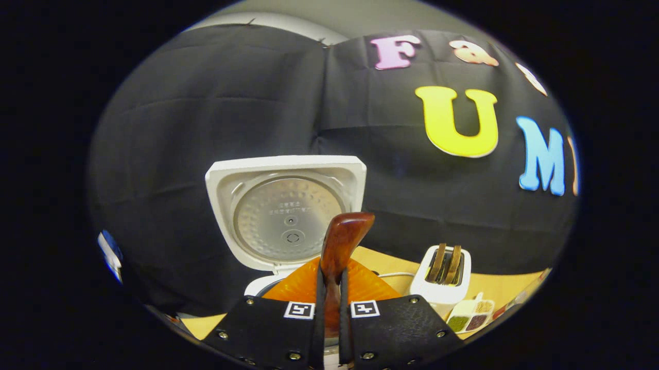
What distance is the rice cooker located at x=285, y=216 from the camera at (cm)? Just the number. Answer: 25.3
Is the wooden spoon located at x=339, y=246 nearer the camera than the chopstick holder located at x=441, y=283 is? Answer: Yes
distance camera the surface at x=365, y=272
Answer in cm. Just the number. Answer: 10.6
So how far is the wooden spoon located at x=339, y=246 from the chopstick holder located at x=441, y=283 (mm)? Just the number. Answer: 298
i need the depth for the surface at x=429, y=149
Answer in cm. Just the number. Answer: 52.1
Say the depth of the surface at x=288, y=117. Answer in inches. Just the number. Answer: 32.7
